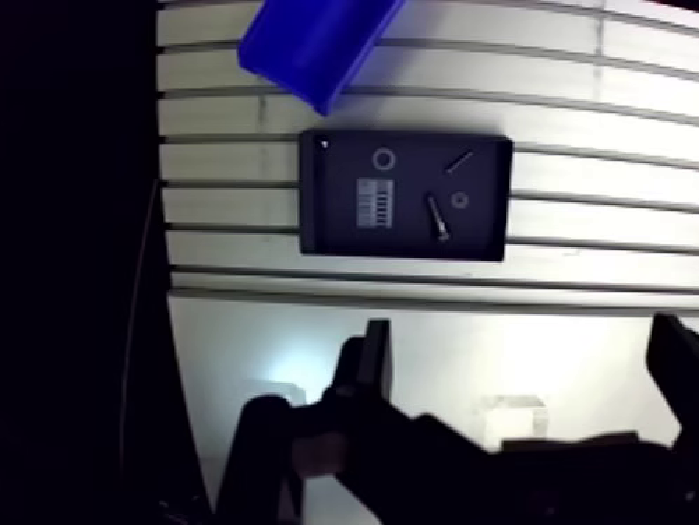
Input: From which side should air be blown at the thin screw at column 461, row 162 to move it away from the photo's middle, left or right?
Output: Left
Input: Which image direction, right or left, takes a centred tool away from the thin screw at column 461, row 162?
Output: Left
